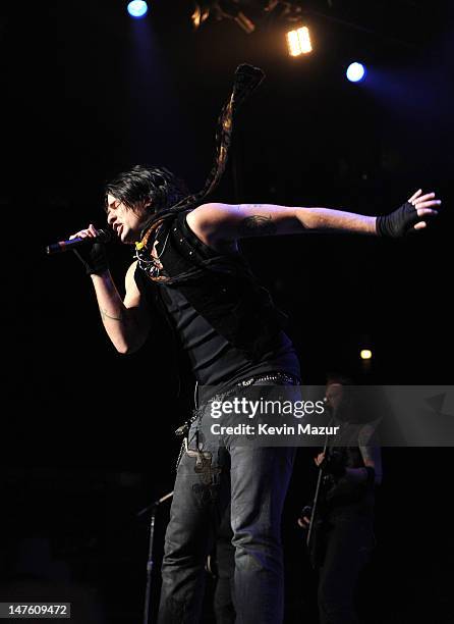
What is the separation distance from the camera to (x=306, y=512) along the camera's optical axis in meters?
4.53

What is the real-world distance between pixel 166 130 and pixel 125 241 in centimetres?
393

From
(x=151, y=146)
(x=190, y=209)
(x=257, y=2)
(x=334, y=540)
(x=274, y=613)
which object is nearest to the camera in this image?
(x=274, y=613)

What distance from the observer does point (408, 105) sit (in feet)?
19.8

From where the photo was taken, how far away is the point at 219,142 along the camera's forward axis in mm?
2477

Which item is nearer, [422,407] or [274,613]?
[274,613]

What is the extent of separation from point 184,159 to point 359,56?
1.79 m

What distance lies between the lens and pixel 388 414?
22.2ft

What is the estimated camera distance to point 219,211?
2.06 metres

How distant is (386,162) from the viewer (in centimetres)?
660

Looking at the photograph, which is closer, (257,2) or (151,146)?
(257,2)

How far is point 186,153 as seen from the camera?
20.6 feet

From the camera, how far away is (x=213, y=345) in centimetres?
220

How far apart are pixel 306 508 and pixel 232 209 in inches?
114

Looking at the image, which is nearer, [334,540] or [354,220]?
[354,220]

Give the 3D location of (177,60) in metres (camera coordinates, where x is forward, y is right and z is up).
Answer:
(5.77, -0.42, 2.14)

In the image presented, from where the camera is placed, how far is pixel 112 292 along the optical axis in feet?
7.91

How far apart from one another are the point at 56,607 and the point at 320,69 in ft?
15.5

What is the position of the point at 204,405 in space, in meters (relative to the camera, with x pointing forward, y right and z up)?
(2.19, -0.07, -0.30)

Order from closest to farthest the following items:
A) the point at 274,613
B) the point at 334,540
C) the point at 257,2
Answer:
the point at 274,613
the point at 334,540
the point at 257,2

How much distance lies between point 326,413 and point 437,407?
2.73 m

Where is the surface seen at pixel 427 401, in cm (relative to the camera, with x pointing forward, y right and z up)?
(702, 208, -92)

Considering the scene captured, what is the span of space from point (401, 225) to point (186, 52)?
4.41 m
